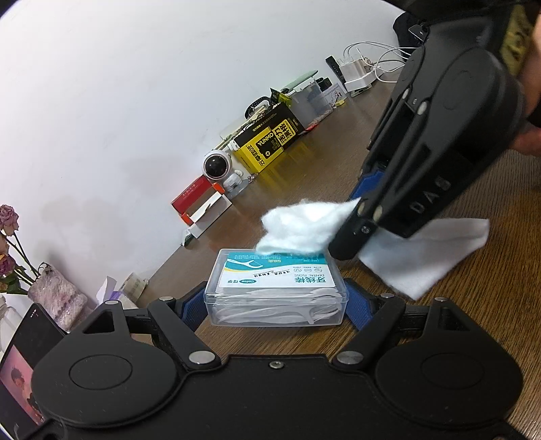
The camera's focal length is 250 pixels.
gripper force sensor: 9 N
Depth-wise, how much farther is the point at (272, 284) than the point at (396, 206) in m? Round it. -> 0.03
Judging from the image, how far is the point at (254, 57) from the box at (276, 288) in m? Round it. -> 0.70
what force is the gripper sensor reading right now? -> 9 newtons
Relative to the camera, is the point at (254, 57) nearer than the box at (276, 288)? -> No
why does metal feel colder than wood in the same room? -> metal conducts heat away from your hand faster than wood does.
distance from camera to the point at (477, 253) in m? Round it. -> 0.12
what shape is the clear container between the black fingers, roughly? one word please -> rectangular
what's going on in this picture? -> a tilted view of a wooden tabletop shows a gripper's black fingers around a clear plastic container, with another black gripper holding something white and various items along the wall.
